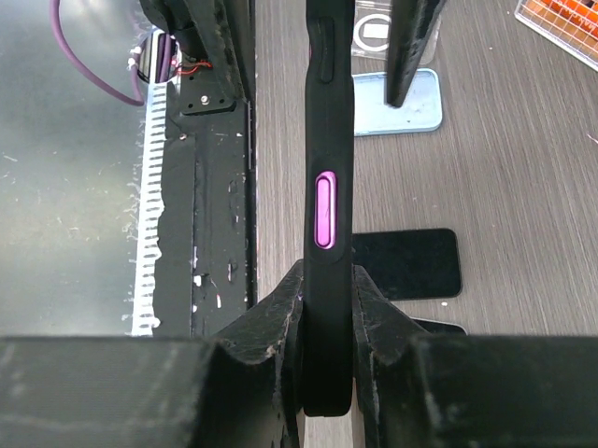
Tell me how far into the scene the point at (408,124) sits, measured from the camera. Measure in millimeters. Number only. 446
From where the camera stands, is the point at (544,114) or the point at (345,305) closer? point at (345,305)
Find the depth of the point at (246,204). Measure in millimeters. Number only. 467
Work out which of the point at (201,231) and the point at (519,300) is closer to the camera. point at (519,300)
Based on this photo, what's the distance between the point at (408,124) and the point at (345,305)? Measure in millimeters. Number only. 389
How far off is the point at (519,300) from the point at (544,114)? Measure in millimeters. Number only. 209
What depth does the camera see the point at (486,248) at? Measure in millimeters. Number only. 394
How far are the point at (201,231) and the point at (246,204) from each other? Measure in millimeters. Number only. 58
